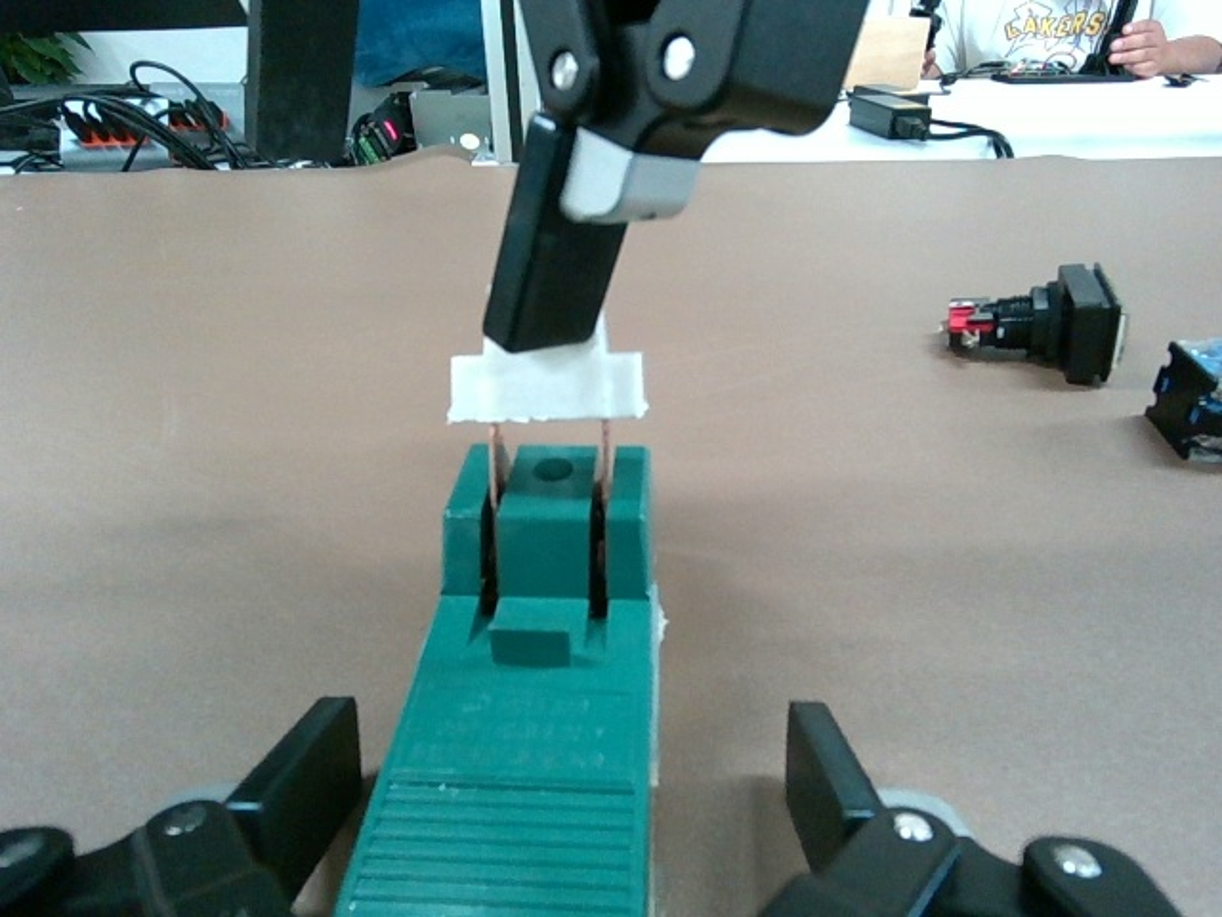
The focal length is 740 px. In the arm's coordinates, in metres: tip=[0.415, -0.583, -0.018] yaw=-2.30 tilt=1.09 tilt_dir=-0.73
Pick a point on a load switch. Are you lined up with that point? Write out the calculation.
Load switch: at (545, 554)
Spot straight below the gripper: (570, 746)
Error right in the picture ≈ -0.003 m
Error up in the picture ≈ 0.008 m
Picture right, in the arm's axes = (cos(yaw), sin(yaw)) = (cos(-2.30), sin(-2.30)) = (-0.666, -0.746)
Picture up, in the arm's axes = (-sin(yaw), cos(yaw)) = (0.746, -0.666)
Move = error right * picture right + error up * picture up = -0.003 * (-0.666, -0.746) + 0.008 * (0.746, -0.666) = (0.008, -0.003) m
New position = tip + move = (0.415, -0.583) + (0.008, -0.003) = (0.423, -0.586) m
Distance to move = sqrt(0.008^2 + (-0.003)^2) = 0.009 m
Lined up (within 0.02 m)? 0.009 < 0.02, so yes
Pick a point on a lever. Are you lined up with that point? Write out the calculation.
Lever: at (548, 388)
Spot straight below the gripper: (570, 746)
Error right in the picture ≈ -0.003 m
Error up in the picture ≈ 0.027 m
Picture right, in the arm's axes = (cos(yaw), sin(yaw)) = (cos(-2.30), sin(-2.30)) = (-0.666, -0.746)
Picture up, in the arm's axes = (-sin(yaw), cos(yaw)) = (0.746, -0.666)
Move = error right * picture right + error up * picture up = -0.003 * (-0.666, -0.746) + 0.027 * (0.746, -0.666) = (0.022, -0.016) m
New position = tip + move = (0.415, -0.583) + (0.022, -0.016) = (0.437, -0.599) m
Distance to move = sqrt(0.022^2 + (-0.016)^2) = 0.027 m
Lined up (within 0.02 m)? 0.027 >= 0.02, so no
